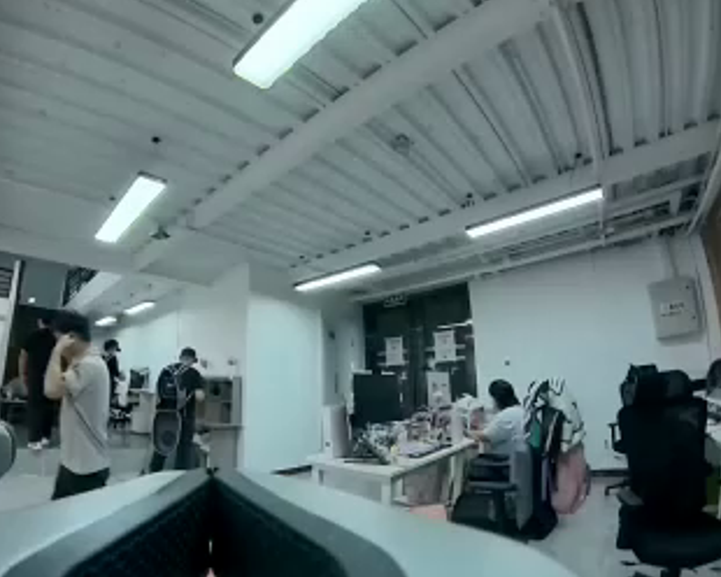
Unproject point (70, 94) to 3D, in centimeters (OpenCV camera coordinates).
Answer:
(-162.3, -125.0, 149.0)

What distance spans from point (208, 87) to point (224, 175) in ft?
3.123

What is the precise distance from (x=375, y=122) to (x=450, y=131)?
591 millimetres

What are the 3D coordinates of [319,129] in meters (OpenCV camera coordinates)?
(-0.210, -1.008, 2.171)

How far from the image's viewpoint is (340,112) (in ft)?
6.820

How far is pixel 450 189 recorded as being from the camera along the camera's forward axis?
3.425m

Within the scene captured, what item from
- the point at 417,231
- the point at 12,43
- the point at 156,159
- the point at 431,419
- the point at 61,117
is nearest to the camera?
the point at 12,43

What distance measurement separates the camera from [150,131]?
200.3cm

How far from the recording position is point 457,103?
2.352m

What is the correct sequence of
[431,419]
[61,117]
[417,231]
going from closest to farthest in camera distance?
[61,117] → [431,419] → [417,231]

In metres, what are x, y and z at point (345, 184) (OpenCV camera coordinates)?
(-0.105, -0.903, 3.119)

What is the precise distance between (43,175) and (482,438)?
4.278 metres

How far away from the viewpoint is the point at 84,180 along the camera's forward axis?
89.10 inches

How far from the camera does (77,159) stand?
202.4 cm

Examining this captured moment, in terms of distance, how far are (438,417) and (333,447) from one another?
110.9cm

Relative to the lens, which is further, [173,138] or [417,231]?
[417,231]

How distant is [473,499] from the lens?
2139 millimetres

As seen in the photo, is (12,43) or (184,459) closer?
(12,43)

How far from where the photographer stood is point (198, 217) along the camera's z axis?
3.012m

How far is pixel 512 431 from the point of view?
9.206 ft

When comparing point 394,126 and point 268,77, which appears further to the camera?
point 394,126

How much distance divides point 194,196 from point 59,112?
1402mm

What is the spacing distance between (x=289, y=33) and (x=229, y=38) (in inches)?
22.36
